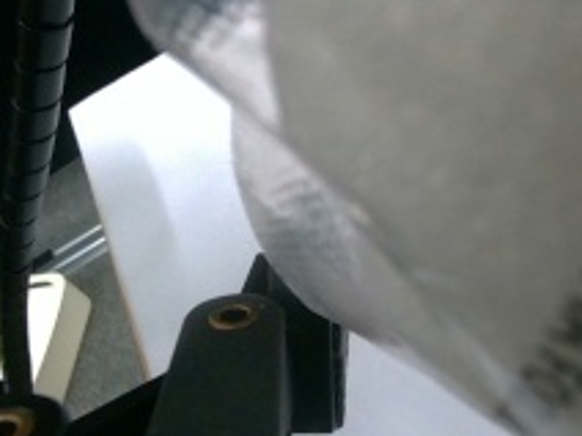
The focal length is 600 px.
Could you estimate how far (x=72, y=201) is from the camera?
1390 mm

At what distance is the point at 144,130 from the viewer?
356mm

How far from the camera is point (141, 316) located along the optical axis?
283mm

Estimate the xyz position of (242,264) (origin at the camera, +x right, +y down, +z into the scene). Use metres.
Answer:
(-0.020, 0.021, 0.276)

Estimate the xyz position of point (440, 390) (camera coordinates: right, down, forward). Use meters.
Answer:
(0.054, 0.062, 0.211)

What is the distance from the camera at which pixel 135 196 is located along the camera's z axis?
329mm

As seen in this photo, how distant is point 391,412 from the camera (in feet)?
0.702

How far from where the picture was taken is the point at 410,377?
218mm

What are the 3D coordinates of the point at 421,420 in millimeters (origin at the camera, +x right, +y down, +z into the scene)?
(46, 71, 208)

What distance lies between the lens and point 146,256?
0.303 metres

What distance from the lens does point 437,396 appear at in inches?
8.26

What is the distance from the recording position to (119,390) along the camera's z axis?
3.571 feet
